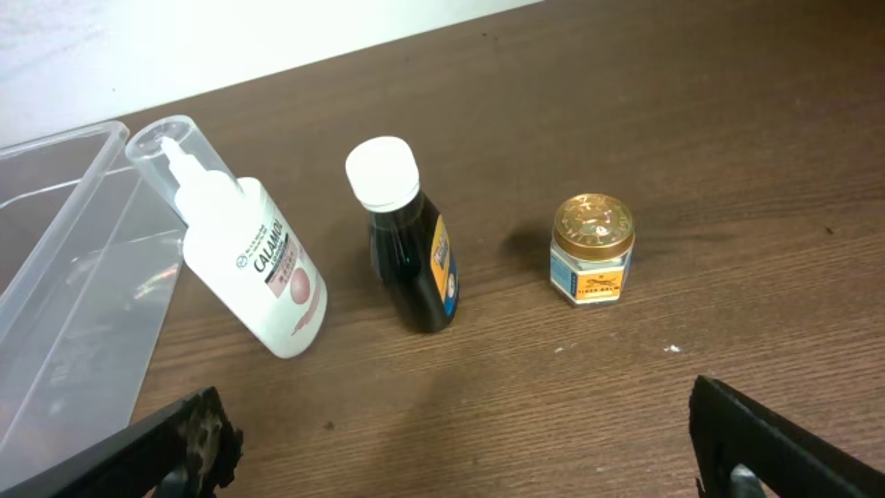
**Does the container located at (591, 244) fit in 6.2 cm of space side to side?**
yes

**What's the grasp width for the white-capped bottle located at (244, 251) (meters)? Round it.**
about 0.05 m

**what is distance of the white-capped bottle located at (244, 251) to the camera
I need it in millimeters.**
about 211 mm

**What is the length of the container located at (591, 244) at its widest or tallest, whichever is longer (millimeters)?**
about 59 mm

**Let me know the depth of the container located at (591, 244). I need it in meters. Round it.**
about 0.22 m

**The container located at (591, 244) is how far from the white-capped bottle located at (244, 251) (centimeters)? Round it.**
about 17 cm

